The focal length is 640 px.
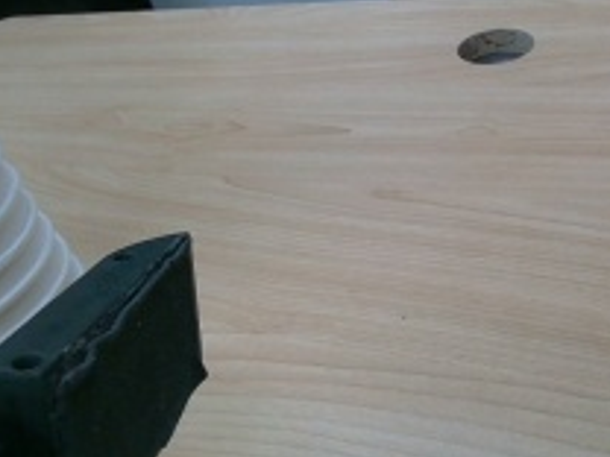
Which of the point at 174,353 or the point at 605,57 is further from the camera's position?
the point at 605,57

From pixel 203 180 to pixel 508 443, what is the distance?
0.229m

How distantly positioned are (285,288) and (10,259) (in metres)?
0.105

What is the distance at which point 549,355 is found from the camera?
21.5cm

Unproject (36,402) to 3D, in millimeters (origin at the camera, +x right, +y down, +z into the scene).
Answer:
(-25, 17, 66)

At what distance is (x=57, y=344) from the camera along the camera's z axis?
2.79 inches

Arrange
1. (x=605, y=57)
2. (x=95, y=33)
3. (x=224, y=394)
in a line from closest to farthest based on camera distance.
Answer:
(x=224, y=394), (x=605, y=57), (x=95, y=33)

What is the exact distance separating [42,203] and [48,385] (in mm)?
353

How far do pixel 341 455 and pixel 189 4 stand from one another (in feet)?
6.237

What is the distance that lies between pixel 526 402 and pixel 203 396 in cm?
11.9

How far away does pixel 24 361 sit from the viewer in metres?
0.069

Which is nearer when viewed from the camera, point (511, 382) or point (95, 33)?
point (511, 382)

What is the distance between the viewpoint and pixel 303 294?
275mm

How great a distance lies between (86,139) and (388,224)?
0.243 meters

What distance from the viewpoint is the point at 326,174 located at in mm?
339

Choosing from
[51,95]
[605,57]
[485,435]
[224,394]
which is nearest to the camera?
[485,435]

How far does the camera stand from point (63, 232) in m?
0.365

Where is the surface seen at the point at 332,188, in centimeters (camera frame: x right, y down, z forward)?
(1.5, -2.0, 32.7)

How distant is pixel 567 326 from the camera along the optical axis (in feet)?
0.728

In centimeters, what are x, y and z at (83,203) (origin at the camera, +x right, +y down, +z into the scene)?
(-12.3, -1.4, 38.3)

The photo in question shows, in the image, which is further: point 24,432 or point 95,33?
point 95,33

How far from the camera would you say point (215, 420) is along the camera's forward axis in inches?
9.38

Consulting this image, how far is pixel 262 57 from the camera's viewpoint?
478 millimetres
